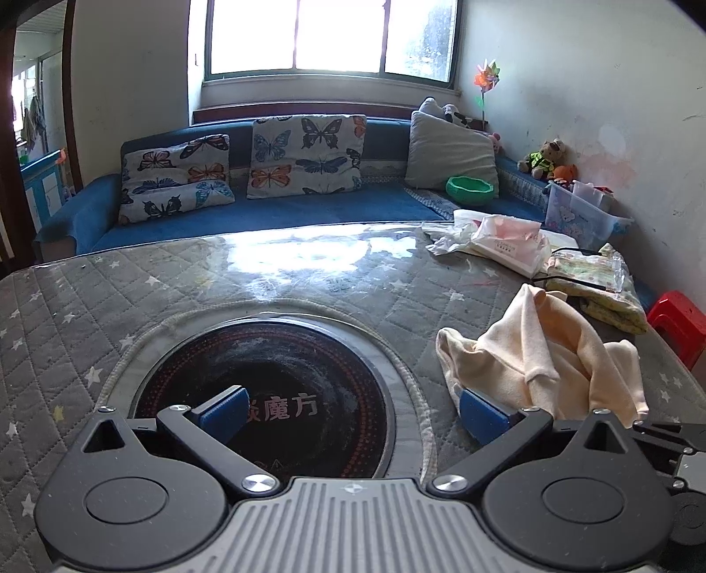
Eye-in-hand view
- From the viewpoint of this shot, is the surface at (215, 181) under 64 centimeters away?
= nope
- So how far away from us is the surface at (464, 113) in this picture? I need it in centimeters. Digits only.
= 221.4
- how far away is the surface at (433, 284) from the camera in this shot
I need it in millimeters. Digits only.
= 417
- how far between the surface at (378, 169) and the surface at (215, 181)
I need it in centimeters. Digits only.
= 90.2
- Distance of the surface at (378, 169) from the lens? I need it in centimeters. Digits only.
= 174.8
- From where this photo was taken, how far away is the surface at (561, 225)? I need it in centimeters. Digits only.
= 134.5
